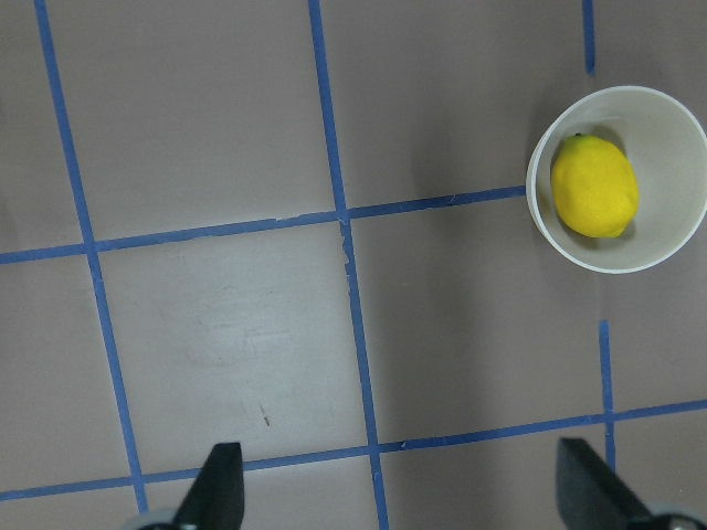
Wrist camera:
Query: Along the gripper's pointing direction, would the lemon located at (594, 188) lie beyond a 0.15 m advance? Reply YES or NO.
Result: YES.
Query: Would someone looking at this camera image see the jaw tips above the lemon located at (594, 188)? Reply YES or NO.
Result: NO.
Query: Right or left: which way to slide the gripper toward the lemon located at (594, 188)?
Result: Right for the lemon located at (594, 188).
